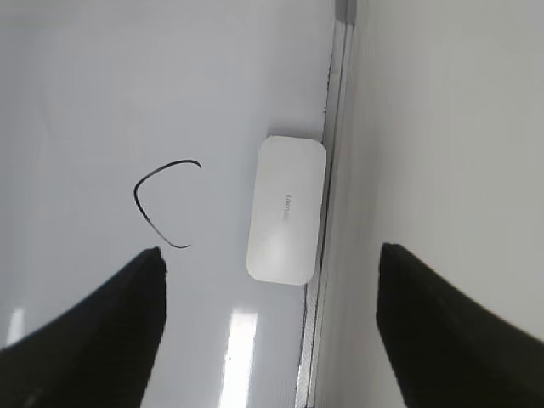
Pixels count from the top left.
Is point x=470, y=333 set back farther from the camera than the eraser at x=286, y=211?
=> no
